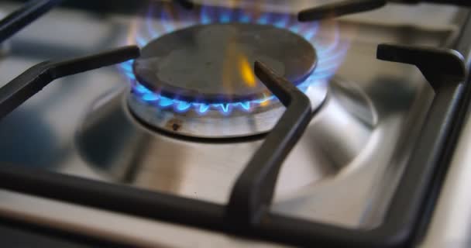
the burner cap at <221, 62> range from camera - 32.5 centimetres
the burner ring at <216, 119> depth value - 30.2 centimetres
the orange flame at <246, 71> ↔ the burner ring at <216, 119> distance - 2.7 centimetres
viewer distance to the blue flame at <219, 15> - 40.2 centimetres
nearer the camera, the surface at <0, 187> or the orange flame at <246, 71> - the surface at <0, 187>
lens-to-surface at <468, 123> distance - 28.1 centimetres
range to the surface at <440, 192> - 25.7 centimetres
